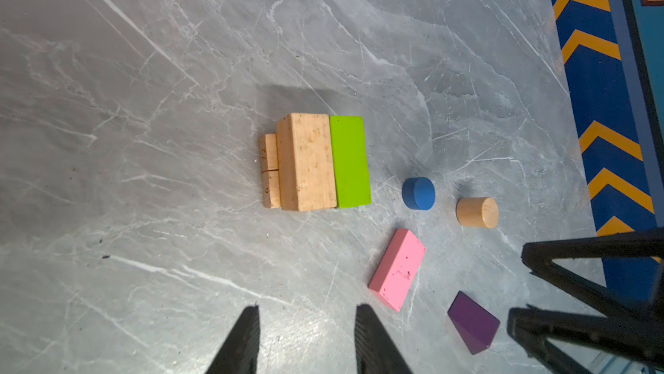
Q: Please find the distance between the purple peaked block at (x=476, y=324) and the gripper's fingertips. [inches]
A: 10.7 in.
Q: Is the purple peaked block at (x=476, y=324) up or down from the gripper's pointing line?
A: Down.
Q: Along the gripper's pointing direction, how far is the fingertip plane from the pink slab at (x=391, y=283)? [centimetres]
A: 11.1 cm.
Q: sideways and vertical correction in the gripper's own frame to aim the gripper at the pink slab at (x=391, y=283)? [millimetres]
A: 73 mm to the right and 110 mm down.
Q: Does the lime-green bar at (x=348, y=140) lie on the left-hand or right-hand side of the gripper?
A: Right.
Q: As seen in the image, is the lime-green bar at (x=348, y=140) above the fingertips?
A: Yes.
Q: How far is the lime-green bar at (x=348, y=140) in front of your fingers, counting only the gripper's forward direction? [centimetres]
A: 12.6 cm.
